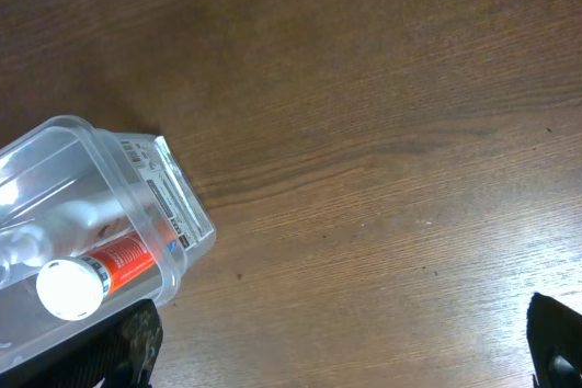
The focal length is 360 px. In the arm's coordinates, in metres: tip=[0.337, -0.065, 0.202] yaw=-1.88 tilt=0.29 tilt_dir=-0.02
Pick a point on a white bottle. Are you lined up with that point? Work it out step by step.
White bottle: pixel (86, 221)
Going straight down, the gripper lands at: (352, 192)
Error right in the image ~ -0.168 m
Error up in the image ~ -0.006 m
Image right, in the arm's axes = (cos(yaw), sin(yaw)) = (cos(-1.88), sin(-1.88)) = (-0.304, -0.953)
Image up, in the arm's axes = (-sin(yaw), cos(yaw)) = (0.953, -0.304)
Move = error right * image right + error up * image up = -0.168 * (-0.304, -0.953) + (-0.006) * (0.953, -0.304) = (0.045, 0.162) m
Goal = tip + move = (0.337, -0.065) + (0.045, 0.162) = (0.382, 0.097) m
Distance to move = sqrt(0.045**2 + 0.162**2) = 0.168 m
Lined up (within 0.02 m)? 0.168 >= 0.02, so no
